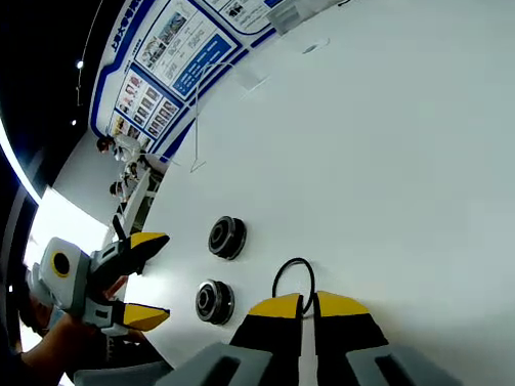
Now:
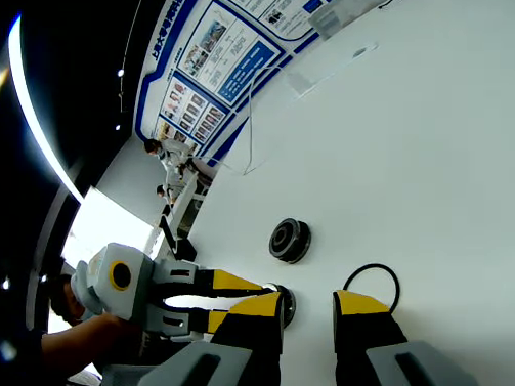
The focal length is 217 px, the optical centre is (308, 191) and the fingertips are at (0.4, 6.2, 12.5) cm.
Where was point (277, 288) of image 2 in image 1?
[216, 284]
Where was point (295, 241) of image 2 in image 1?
[230, 237]
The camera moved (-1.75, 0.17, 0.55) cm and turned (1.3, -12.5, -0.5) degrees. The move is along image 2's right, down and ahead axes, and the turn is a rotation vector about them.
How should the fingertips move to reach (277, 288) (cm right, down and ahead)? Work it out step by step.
In image 1: (216, 284)
Lens distortion: too large to triangulate
Depth by eye ≈ 16.9 cm
Right of the camera ≈ -2.6 cm
Down from the camera ≈ 8.2 cm
Offset = (right, down, depth) - fingertips = (-2.6, 8.2, 16.9) - (0.4, 6.2, 12.5) = (-3.0, 2.0, 4.4) cm
Would the fingertips close on that exact spot? no
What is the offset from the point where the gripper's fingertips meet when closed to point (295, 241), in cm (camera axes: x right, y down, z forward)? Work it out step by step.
In image 1: (230, 237)
Lens distortion: too large to triangulate
Depth by eye ≈ 18.7 cm
Right of the camera = (x - centre x) * depth / focal length = (295 - 308) * 18.7 / 217 = -1.1 cm
Down from the camera = (y - centre y) * depth / focal length = (241 - 191) * 18.7 / 217 = 4.3 cm
Offset = (right, down, depth) - fingertips = (-1.1, 4.3, 18.7) - (0.4, 6.2, 12.5) = (-1.5, -1.9, 6.2) cm
Would the fingertips close on that exact spot? no
